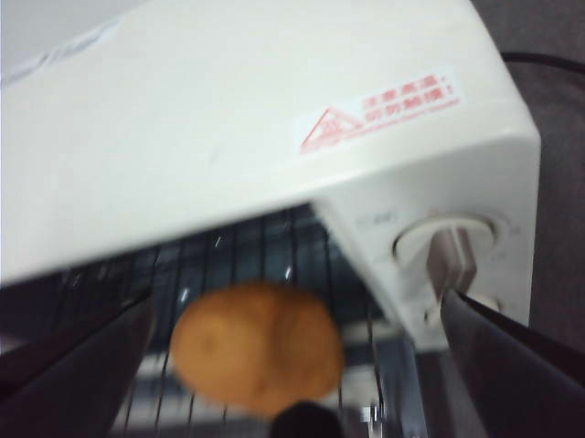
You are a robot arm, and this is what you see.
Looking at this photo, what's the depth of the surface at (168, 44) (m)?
approximately 0.220 m
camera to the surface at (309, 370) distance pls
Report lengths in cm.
approximately 18.6 cm
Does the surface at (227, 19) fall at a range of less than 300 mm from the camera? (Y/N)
Y
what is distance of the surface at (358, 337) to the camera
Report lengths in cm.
approximately 26.3 cm
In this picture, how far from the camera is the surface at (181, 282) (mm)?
approximately 364 mm
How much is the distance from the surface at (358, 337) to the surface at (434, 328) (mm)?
approximately 52 mm
